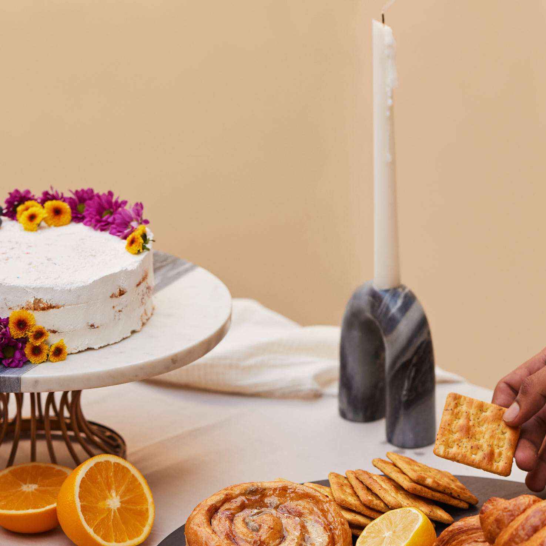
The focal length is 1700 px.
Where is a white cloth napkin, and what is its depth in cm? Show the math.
Pixel: (269, 357)
Opposite edges: (153, 379), (461, 377)
Size in pixels = √((461 - 153)² + (379 - 377)²) = 308 px
Physical size ≈ 32.0 cm
Distance = focal length · physical size / size in pixels = 1700 · 32.0 / 308 = 176.6 cm
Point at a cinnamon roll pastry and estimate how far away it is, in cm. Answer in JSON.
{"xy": [265, 539], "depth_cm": 124.3}
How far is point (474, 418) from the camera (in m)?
1.386
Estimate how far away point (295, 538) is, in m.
1.246
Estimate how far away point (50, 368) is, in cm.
135.0
